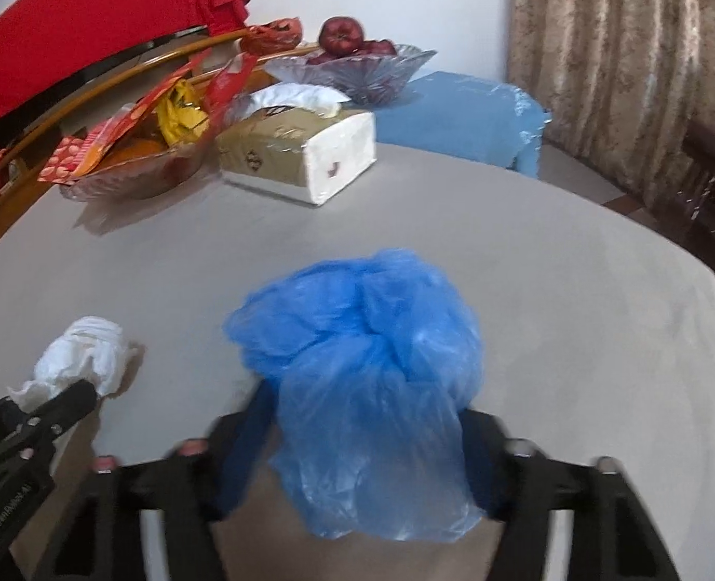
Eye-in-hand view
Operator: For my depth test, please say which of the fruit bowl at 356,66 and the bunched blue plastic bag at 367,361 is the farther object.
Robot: The fruit bowl
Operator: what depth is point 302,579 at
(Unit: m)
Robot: Approx. 0.079 metres
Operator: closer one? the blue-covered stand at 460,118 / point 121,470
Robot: Point 121,470
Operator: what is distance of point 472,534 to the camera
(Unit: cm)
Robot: Approx. 8.7 centimetres
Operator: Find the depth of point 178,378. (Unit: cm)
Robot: Approx. 14.2 centimetres
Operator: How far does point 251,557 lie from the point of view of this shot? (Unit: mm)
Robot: Approx. 84 millimetres
